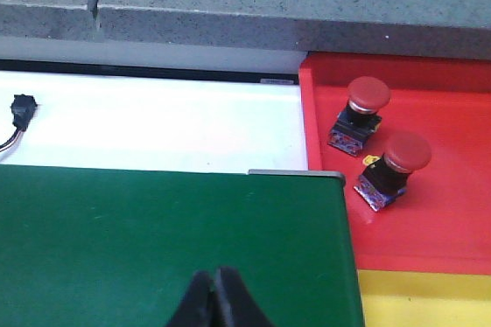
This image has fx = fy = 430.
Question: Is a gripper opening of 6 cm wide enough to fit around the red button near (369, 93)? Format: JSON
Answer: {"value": true}

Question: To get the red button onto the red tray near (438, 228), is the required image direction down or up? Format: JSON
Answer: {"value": "down"}

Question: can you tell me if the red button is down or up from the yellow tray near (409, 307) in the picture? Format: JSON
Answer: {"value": "up"}

